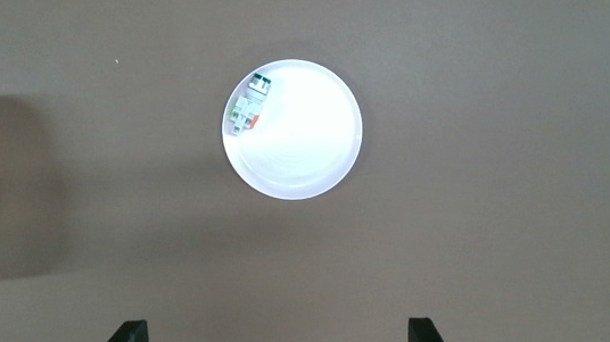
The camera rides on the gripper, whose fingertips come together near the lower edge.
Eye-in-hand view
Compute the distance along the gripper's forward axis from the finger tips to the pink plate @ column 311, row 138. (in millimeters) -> 437
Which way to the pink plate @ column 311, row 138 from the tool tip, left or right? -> right
